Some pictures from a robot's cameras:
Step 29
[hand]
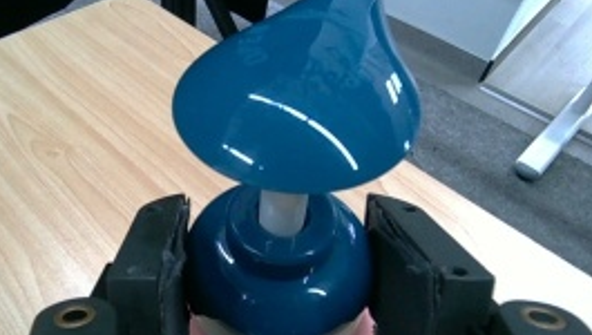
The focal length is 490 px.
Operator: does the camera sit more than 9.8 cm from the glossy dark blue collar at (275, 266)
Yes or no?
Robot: no
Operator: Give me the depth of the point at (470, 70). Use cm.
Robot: 162 cm
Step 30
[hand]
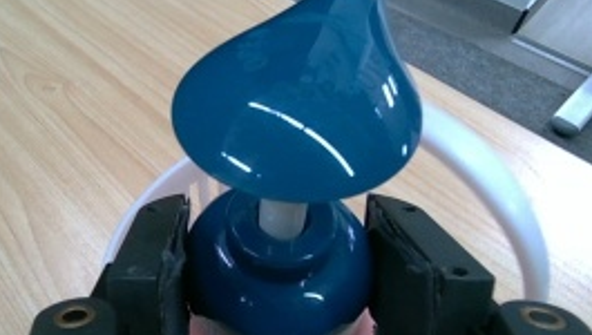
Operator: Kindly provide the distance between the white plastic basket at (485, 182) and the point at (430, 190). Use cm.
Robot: 18 cm
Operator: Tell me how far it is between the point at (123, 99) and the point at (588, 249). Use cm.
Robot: 29 cm
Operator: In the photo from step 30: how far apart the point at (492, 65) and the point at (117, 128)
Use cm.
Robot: 134 cm
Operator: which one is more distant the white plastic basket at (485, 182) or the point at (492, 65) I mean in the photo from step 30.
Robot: the point at (492, 65)
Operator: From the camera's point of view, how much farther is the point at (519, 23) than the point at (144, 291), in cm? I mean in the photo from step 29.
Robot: 155 cm
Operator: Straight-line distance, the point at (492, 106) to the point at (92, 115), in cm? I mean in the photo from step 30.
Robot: 121 cm
